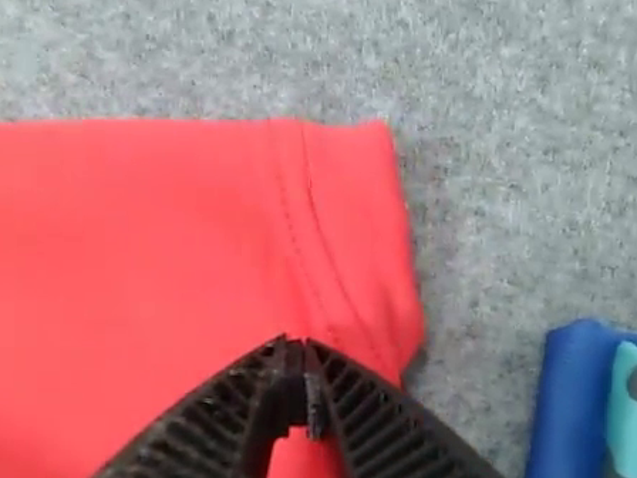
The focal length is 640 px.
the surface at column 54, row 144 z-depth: 16.0 cm
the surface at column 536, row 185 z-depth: 17.2 cm
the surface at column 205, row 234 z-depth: 15.4 cm
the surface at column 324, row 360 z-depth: 12.7 cm
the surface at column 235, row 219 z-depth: 15.4 cm
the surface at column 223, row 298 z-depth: 15.1 cm
